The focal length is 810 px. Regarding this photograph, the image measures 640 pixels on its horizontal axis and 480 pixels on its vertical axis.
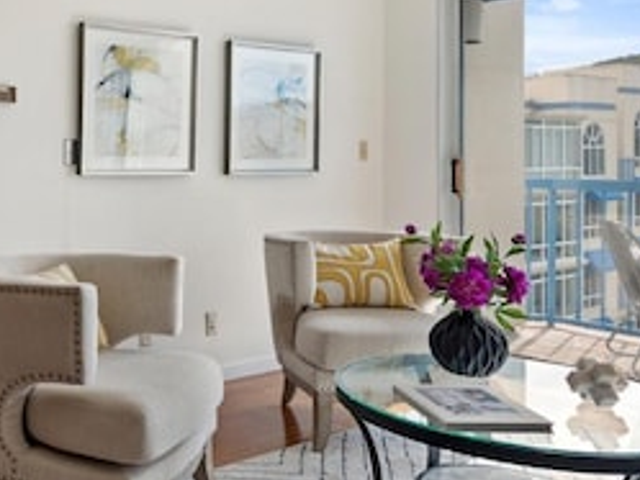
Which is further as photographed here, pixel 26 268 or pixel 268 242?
pixel 268 242

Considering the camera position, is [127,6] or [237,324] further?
[237,324]

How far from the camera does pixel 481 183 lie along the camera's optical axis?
4.75 metres

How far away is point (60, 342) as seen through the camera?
2.07m

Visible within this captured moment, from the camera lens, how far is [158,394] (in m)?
2.20

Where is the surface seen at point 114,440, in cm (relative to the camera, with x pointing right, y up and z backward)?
(-53, -51, -204)

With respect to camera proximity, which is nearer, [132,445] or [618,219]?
[132,445]

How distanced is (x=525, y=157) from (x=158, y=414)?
9.85 ft

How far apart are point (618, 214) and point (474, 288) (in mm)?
2030

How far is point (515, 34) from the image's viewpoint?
461cm

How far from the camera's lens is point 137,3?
3582mm

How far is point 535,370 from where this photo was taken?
8.96ft

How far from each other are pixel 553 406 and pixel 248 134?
2231 millimetres

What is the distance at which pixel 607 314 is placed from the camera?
439cm

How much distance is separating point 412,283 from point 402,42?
66.7 inches

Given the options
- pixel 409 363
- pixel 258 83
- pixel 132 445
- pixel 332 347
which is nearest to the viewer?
pixel 132 445

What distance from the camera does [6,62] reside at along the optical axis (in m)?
3.11

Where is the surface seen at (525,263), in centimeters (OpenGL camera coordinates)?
(101, -10, -456)

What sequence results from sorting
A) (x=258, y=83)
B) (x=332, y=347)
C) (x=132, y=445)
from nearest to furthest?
(x=132, y=445) → (x=332, y=347) → (x=258, y=83)

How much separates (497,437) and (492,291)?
1.94 ft

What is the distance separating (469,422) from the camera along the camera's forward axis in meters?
2.13

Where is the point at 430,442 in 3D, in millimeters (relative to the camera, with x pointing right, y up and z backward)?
(243, -480, -2093)

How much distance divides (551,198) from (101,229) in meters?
2.33
